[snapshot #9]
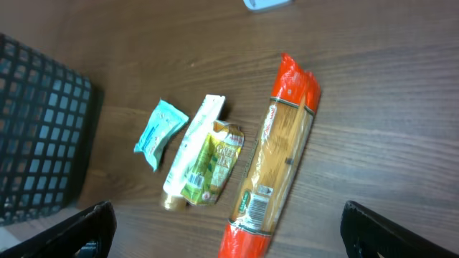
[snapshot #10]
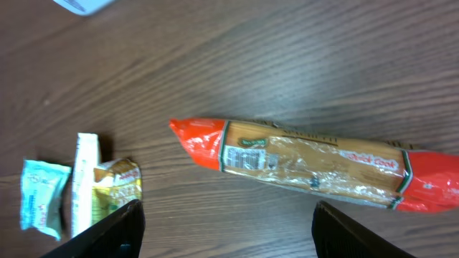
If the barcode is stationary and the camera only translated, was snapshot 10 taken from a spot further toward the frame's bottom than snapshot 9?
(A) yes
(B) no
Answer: (A) yes
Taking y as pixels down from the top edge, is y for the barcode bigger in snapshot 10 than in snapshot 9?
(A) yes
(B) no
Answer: (B) no
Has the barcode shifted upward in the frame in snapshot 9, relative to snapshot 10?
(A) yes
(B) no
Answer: (B) no
